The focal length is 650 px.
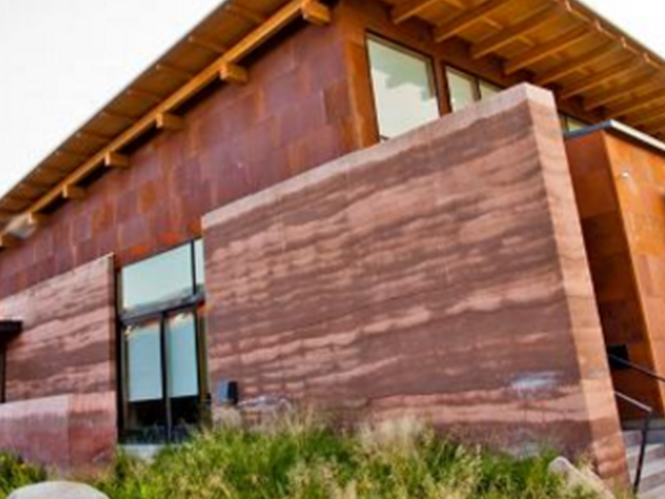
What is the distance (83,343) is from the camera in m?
15.1

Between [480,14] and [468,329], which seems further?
[480,14]

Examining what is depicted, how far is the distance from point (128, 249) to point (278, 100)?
5.57 meters

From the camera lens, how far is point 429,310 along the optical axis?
811 cm

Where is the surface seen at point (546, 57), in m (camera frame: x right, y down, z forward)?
(4.11, -3.73, 12.47)

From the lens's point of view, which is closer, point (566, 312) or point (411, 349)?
point (566, 312)

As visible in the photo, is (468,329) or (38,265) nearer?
(468,329)

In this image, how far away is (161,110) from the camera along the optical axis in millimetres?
12669

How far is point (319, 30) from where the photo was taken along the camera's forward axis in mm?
9983

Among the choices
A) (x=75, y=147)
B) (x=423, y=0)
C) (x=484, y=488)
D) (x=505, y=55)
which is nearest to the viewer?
(x=484, y=488)

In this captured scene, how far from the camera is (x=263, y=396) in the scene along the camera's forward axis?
10332 mm

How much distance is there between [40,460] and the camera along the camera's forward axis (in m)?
9.32

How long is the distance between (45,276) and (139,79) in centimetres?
802

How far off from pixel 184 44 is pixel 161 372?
635 cm

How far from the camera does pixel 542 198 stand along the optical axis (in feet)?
23.2

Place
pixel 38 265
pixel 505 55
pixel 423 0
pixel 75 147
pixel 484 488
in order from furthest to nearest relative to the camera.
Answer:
pixel 38 265, pixel 75 147, pixel 505 55, pixel 423 0, pixel 484 488

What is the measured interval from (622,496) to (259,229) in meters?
6.22

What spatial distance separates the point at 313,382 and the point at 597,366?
390 centimetres

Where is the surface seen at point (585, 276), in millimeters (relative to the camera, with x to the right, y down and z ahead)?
(2623, 233, 7181)

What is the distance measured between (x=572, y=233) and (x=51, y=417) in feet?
22.6

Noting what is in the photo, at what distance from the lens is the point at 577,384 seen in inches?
268

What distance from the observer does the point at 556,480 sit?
6157 millimetres

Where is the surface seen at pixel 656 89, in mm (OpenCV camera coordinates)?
(6977, -3541, 14322)
